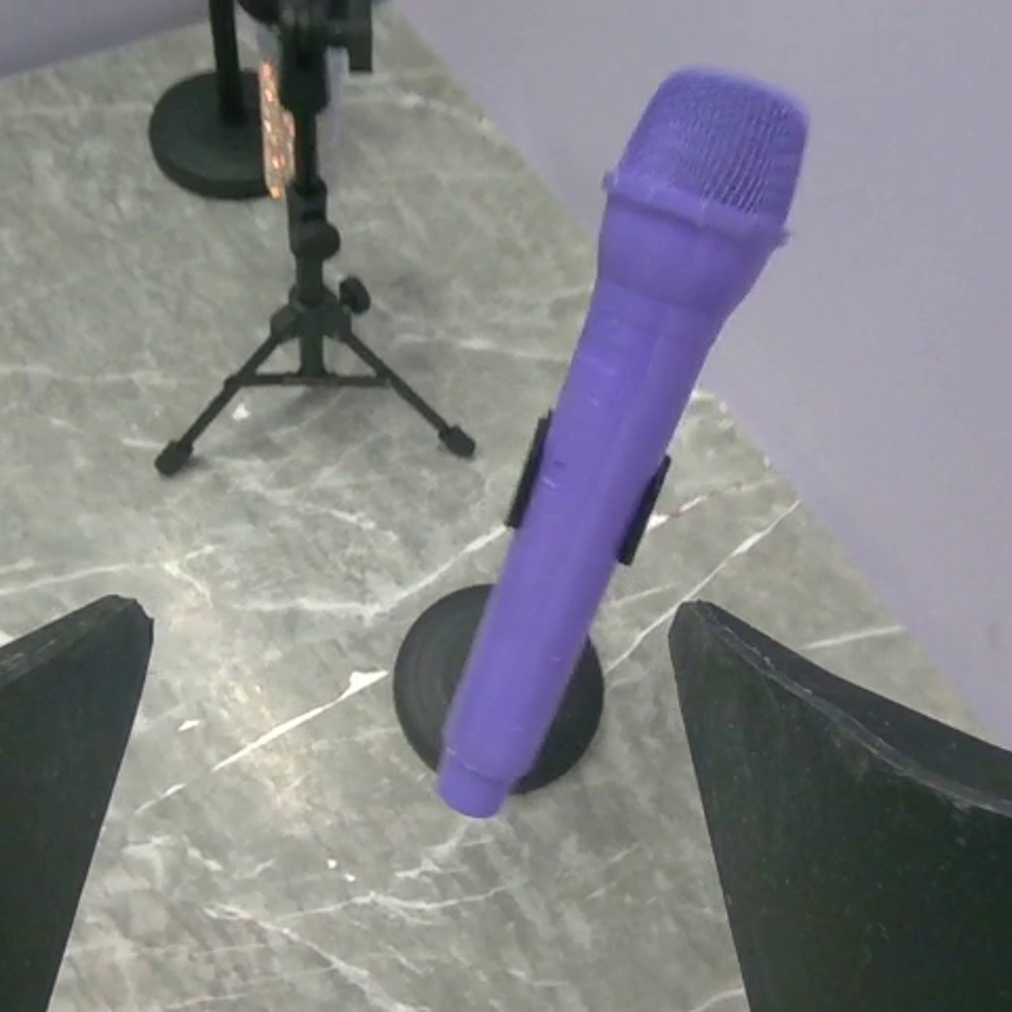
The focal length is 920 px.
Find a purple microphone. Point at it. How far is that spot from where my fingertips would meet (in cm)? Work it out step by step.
Where the fingertips would meet: pixel (402, 617), depth ≈ 14.9 cm
Purple microphone: pixel (703, 178), depth ≈ 19.7 cm
Ahead = object depth − fingertip depth = 19.7 − 14.9 = 4.8 cm
Right of the fingertips ≈ 6.3 cm
Down from the fingertips ≈ -8.8 cm
Straight-line distance = √(ahead² + right² + down²) = √(4.8² + 6.3² + (-8.8)²) = 11.8 cm
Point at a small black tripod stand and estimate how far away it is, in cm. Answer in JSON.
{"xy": [306, 325], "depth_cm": 48.4}
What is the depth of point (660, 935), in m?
0.442
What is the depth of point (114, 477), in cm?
52.0
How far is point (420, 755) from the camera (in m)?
0.465
